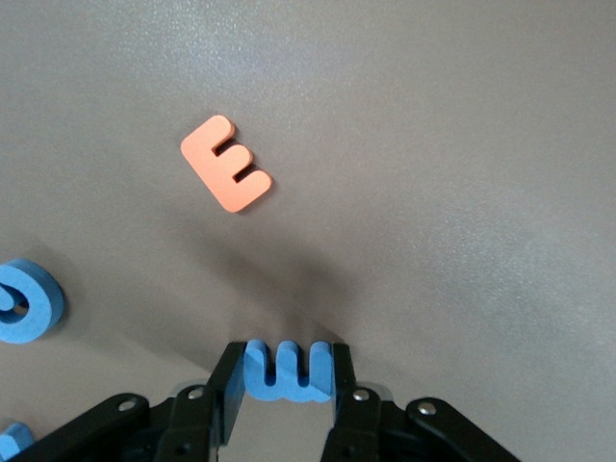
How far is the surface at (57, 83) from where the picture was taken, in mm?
About 133 millimeters
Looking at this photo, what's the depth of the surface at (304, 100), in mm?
About 135 millimeters
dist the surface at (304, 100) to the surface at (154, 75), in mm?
About 55 millimeters
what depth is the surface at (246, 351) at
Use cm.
About 15.0 centimeters
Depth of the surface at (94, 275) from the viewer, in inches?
About 5.9 inches
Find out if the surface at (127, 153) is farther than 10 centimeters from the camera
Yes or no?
Yes
